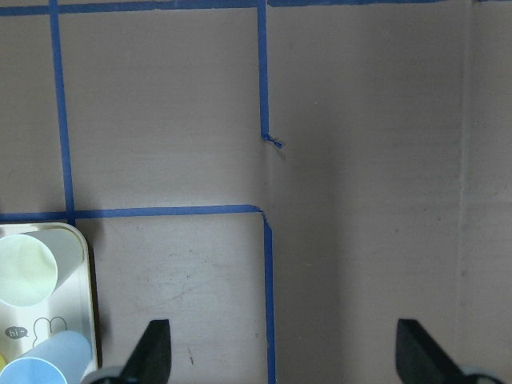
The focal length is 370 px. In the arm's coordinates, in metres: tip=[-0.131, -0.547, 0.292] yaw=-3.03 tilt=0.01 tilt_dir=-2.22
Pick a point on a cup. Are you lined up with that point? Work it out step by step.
Cup: pixel (38, 260)
Where the gripper would land: (267, 216)
Error right in the image ~ -0.281 m
Error up in the image ~ -0.051 m
Image right, in the arm's axes = (cos(yaw), sin(yaw)) = (cos(-3.03), sin(-3.03)) = (-0.994, -0.111)
Image up, in the arm's axes = (-sin(yaw), cos(yaw)) = (0.111, -0.994)
Move = error right * image right + error up * image up = -0.281 * (-0.994, -0.111) + (-0.051) * (0.111, -0.994) = (0.274, 0.082) m
Goal = tip + move = (-0.131, -0.547) + (0.274, 0.082) = (0.143, -0.465) m
Distance to move = sqrt(0.274**2 + 0.082**2) = 0.286 m
Lined up (within 0.02 m)? 0.286 >= 0.02, so no
